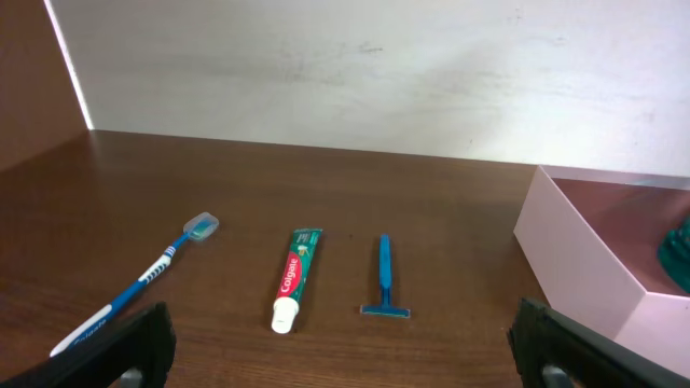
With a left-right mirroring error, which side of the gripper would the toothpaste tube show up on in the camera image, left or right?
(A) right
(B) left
(A)
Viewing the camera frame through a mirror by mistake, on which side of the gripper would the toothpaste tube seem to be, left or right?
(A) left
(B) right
(B)
